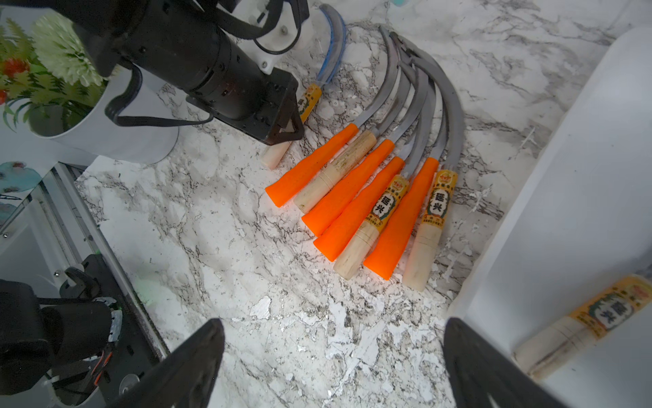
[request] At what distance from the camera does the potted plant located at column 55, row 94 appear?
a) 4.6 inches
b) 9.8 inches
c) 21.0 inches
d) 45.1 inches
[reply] b)
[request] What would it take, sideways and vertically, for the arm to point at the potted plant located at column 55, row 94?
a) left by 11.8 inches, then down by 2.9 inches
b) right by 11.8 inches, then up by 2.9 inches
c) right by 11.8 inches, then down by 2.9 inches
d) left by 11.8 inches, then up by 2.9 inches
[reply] d)
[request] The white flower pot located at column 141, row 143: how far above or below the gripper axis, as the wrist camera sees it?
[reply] up by 0.5 inches
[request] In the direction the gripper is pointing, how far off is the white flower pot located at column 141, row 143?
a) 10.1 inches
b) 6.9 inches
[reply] a)
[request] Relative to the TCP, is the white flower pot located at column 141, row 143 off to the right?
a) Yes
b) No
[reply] b)
